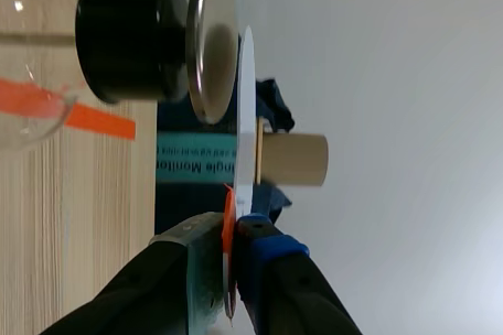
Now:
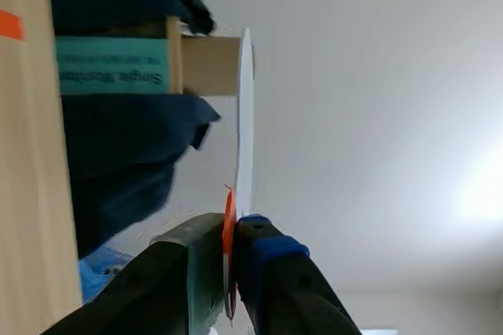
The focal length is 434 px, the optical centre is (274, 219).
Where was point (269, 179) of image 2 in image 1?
[332, 258]
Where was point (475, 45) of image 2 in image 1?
out of view
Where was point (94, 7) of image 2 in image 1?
[192, 109]
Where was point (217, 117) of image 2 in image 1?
[288, 203]
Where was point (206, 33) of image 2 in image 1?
[286, 131]
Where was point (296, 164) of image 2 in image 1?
[359, 246]
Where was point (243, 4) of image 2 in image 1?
[317, 98]
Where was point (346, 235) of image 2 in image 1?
[409, 321]
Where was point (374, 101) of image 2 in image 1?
[441, 189]
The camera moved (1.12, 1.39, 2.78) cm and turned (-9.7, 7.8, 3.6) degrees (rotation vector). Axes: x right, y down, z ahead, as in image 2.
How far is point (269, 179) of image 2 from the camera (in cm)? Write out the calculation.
In image 1: (332, 258)
Lens distortion: small
Corrected for the turn = (332, 258) rotated by (9.7, -7.8, -3.6) degrees = (272, 182)
Shift in x = 272 - 269 = 3 px, too small to triangulate
Depth by eye ~ 159.6 cm
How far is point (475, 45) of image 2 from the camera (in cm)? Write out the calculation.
In image 1: out of view, so can't triangulate
Depth by eye ~ 109.1 cm
